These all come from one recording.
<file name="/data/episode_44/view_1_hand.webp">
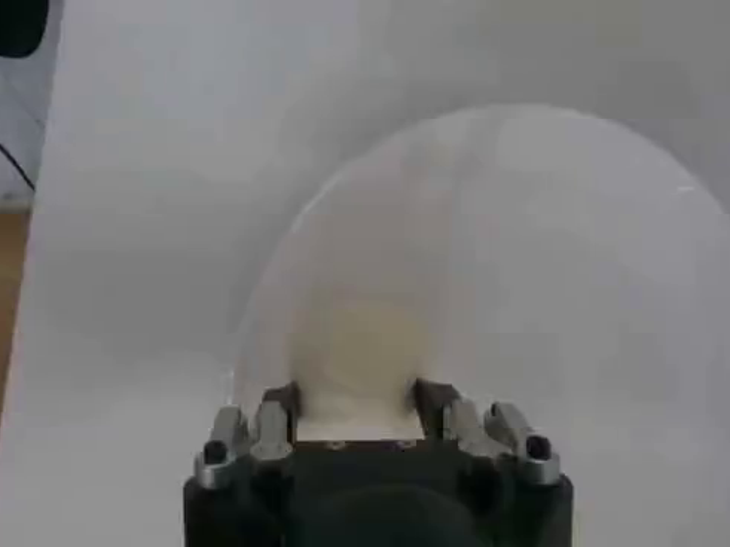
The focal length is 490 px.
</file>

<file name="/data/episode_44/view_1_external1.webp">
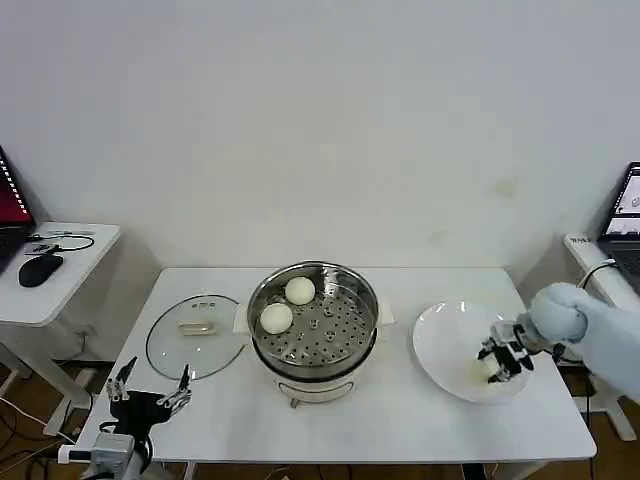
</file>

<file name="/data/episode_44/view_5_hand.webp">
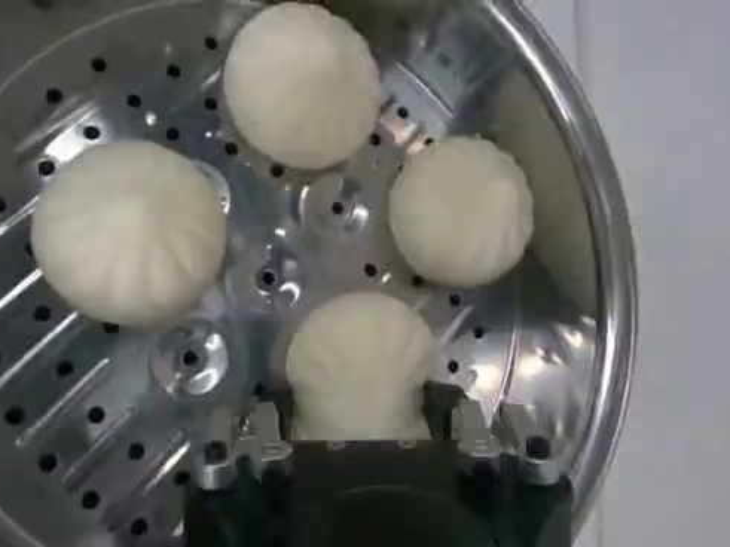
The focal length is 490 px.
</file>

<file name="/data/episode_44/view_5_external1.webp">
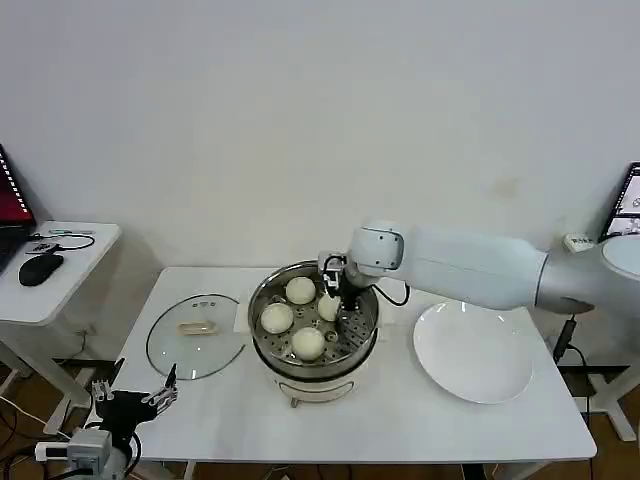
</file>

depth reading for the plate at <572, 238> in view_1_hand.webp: 28.3 centimeters
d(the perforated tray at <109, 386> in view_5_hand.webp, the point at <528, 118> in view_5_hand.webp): 22.8 centimeters
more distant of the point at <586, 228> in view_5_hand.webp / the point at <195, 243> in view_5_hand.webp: The point at <586, 228> in view_5_hand.webp
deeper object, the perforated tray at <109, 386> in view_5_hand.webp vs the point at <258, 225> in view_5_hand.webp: The point at <258, 225> in view_5_hand.webp
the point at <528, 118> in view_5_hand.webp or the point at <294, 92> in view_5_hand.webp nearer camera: The point at <294, 92> in view_5_hand.webp
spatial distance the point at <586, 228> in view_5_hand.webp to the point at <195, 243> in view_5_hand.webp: 17.4 centimeters
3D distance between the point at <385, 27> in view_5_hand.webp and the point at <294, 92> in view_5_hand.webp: 7.1 centimeters
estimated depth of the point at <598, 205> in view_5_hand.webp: 22.5 centimeters
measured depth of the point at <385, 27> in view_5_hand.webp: 24.0 centimeters
